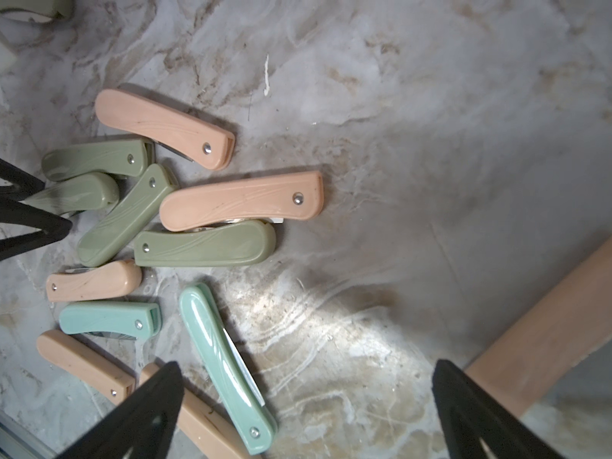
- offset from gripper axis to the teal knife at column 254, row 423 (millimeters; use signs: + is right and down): (-31, +66)
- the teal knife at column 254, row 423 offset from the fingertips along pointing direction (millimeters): 20
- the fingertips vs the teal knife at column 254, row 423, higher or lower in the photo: higher
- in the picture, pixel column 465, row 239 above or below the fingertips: above
